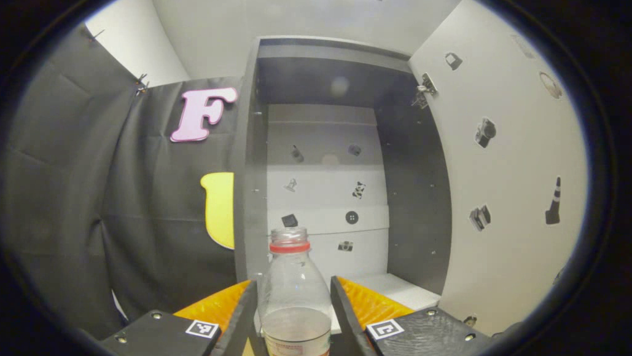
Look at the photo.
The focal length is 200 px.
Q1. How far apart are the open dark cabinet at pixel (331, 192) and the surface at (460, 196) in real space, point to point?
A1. 357 mm

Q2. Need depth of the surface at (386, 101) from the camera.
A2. 579 mm

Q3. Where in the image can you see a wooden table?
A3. can't see any wooden table

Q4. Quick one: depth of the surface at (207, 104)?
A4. 806 mm

